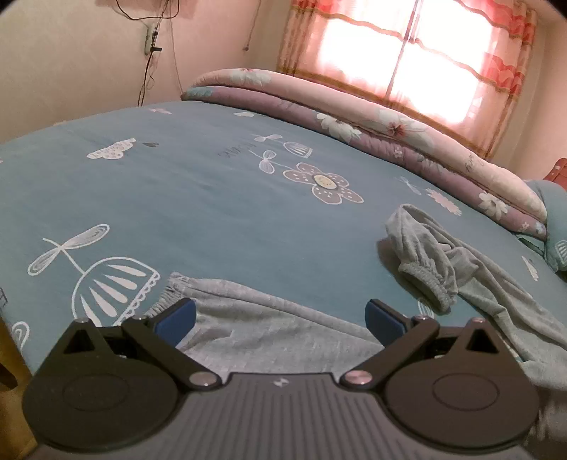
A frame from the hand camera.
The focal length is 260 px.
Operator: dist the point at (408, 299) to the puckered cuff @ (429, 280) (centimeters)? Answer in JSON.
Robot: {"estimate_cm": 3.8}
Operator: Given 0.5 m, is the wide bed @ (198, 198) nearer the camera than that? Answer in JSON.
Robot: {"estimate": true}
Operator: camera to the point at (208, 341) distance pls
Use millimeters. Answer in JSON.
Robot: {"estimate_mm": 201}
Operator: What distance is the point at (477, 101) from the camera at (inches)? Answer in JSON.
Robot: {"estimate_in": 64.4}
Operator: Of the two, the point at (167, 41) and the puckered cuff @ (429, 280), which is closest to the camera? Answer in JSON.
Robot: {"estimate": "puckered cuff @ (429, 280)"}
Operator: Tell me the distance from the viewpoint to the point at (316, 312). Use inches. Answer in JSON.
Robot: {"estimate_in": 9.7}
